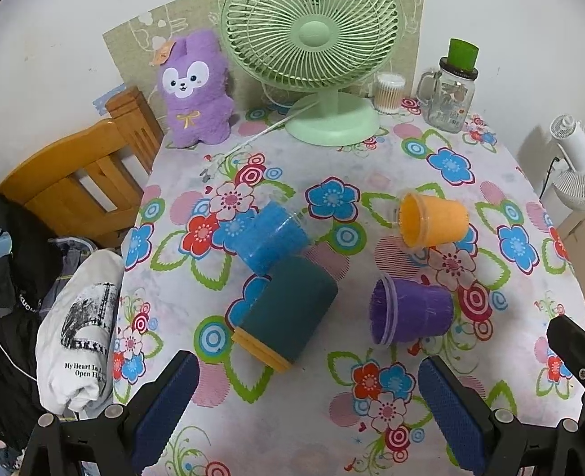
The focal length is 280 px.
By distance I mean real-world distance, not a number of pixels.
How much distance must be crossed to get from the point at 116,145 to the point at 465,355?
738mm

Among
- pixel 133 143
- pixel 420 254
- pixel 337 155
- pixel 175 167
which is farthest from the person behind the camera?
pixel 133 143

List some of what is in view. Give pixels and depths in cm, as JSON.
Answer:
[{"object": "blue cup", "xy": [270, 243], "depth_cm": 29.3}, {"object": "green desk fan", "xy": [317, 51], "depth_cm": 27.3}, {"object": "purple plush toy", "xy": [196, 92], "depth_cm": 41.1}, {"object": "orange cup", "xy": [434, 227], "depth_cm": 27.7}, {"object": "cotton swab jar", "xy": [389, 92], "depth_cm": 45.2}, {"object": "purple cup", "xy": [411, 317], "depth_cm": 22.2}]

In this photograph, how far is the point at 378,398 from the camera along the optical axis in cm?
23.9

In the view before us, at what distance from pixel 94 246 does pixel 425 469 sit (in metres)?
1.00

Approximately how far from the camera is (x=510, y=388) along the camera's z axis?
212mm

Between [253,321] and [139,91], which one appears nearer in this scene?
[253,321]

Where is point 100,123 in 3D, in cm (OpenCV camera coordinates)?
(-41.4, -26.2, 45.6)

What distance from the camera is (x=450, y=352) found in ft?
0.83

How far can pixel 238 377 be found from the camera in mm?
269

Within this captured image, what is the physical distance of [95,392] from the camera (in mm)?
344

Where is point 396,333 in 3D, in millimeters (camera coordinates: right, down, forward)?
(92, 83, 221)

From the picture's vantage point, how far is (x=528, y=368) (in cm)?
21.8

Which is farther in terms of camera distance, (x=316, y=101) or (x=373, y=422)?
(x=316, y=101)

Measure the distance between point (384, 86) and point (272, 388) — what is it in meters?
0.52

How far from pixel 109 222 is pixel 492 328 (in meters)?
0.94

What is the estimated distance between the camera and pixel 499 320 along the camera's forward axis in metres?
0.26

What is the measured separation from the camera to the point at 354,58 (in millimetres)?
284
